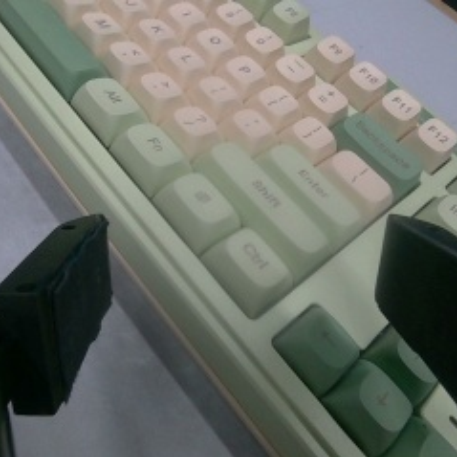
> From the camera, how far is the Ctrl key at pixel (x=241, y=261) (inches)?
4.5 in
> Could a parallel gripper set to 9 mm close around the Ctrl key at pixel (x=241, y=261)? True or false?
False
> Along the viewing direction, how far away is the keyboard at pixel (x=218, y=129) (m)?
0.143 m
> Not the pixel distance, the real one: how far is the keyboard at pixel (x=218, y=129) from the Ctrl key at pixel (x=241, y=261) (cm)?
5.2 cm
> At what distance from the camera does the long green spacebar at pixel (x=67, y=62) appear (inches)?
5.5 in
